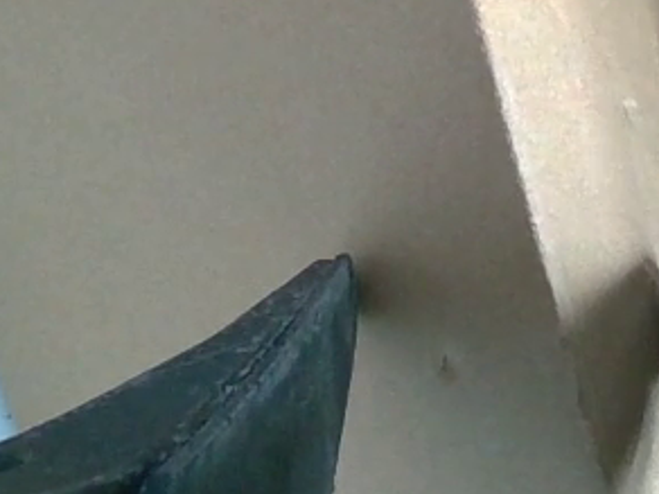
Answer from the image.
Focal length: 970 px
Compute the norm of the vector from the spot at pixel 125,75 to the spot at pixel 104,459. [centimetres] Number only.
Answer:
11.0
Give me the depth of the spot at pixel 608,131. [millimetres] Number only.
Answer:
138
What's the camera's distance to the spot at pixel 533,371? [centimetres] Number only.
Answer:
12.7
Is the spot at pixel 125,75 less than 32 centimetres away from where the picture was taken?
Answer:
Yes.
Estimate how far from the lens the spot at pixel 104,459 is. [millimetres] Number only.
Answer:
79
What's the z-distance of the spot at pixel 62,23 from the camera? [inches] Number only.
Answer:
7.4
